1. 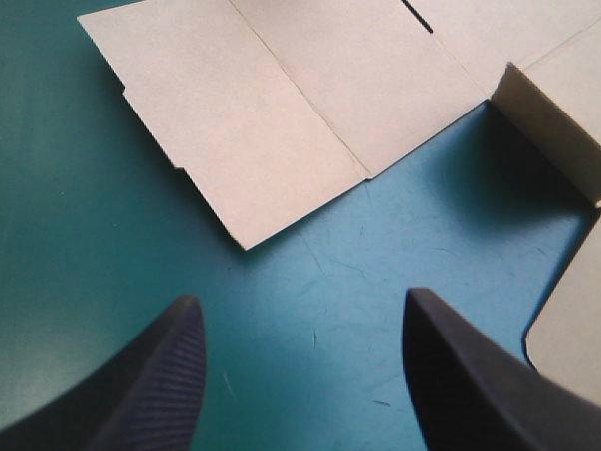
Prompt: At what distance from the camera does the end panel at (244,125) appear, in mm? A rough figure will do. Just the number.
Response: 300

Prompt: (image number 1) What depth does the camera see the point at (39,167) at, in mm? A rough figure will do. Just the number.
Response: 304

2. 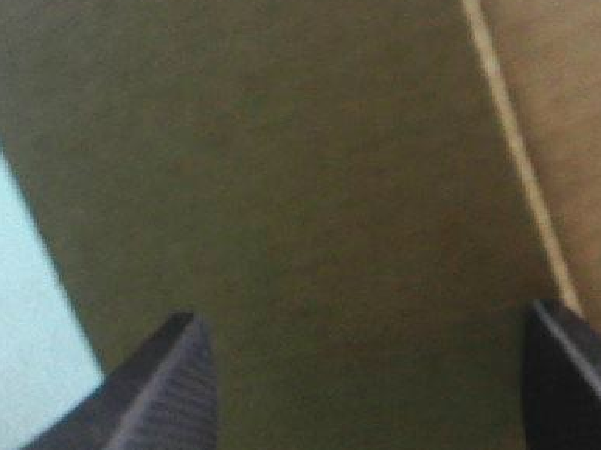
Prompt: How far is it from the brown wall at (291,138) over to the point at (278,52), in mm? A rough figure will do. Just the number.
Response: 14

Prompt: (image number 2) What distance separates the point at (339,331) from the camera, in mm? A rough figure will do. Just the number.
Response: 128

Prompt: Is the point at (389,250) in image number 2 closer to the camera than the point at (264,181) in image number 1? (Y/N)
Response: Y.

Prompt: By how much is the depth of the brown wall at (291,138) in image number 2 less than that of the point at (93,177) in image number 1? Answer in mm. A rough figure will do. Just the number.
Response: 185

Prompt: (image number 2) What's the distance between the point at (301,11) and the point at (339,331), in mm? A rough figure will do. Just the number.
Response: 52

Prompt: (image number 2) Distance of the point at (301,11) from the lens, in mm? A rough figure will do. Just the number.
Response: 114

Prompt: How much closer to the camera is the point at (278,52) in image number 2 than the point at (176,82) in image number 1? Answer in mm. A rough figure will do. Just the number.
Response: 182

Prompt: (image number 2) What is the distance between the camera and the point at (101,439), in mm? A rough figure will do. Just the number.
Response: 86

